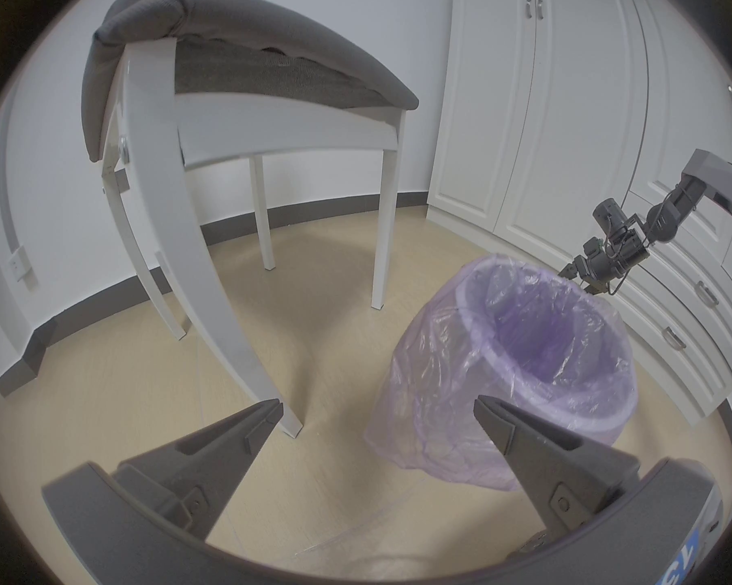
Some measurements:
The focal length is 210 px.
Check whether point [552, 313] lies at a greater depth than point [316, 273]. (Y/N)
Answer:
N
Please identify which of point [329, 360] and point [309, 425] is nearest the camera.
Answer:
point [309, 425]
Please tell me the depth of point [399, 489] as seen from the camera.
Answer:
around 22.2 centimeters
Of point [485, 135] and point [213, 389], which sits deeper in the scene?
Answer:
point [485, 135]
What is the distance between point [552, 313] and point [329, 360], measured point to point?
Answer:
around 38.4 centimeters
